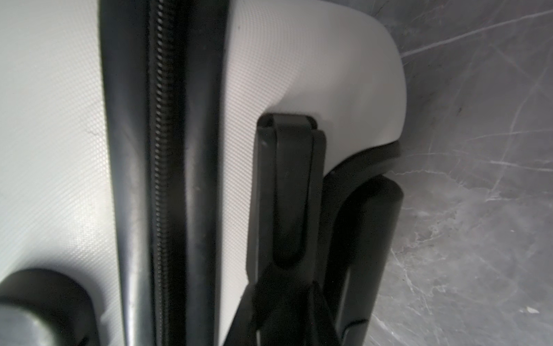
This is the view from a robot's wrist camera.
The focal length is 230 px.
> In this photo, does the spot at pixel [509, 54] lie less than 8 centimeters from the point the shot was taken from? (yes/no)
No.
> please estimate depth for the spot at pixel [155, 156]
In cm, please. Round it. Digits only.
8
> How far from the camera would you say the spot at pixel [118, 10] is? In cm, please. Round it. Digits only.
7
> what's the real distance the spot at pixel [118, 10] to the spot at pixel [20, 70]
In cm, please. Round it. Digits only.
4
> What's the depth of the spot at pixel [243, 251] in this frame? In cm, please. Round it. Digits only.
9
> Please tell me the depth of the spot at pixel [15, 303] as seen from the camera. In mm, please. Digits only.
83
